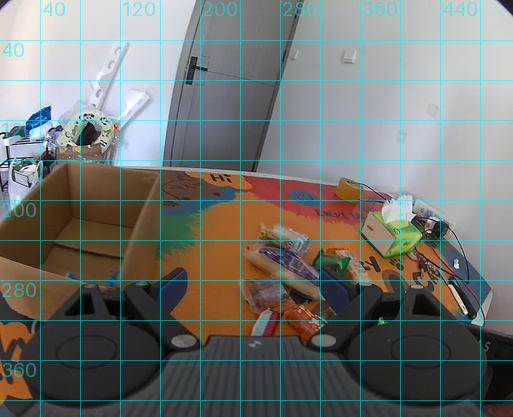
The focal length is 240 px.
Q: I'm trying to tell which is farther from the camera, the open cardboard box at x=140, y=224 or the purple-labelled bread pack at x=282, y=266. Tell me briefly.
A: the purple-labelled bread pack
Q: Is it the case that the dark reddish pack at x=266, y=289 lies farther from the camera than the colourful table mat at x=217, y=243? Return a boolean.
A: false
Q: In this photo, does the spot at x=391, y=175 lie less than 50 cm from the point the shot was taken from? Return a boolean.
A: false
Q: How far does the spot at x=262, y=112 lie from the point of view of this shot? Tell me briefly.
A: I'd estimate 195.5 cm.
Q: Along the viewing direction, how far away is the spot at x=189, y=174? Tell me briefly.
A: Around 56.1 cm.
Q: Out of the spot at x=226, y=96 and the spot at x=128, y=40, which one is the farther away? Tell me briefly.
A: I think the spot at x=226, y=96.
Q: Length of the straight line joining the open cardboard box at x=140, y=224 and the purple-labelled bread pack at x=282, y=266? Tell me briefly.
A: Around 19.5 cm, point to point.
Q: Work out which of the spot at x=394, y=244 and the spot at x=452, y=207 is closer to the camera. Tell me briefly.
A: The spot at x=394, y=244.
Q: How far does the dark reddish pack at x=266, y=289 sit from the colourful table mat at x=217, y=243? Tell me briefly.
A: Close to 12.2 cm.
